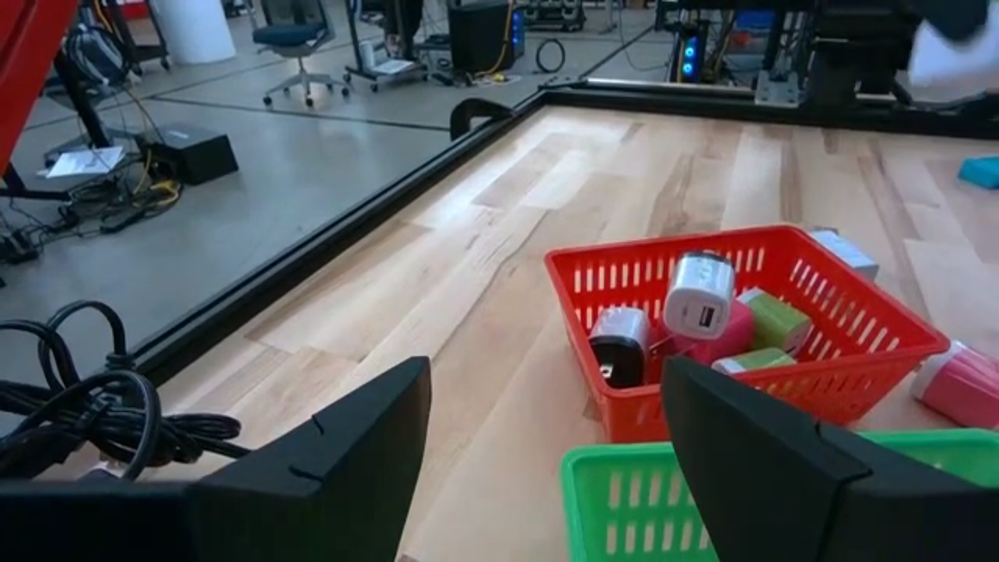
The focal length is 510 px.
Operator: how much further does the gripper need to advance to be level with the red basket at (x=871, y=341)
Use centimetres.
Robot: 11.7 centimetres in the pointing direction.
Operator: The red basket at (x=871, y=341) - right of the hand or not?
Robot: Yes
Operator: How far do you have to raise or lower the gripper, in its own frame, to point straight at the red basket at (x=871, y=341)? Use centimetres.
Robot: Move the gripper 5.0 centimetres down.
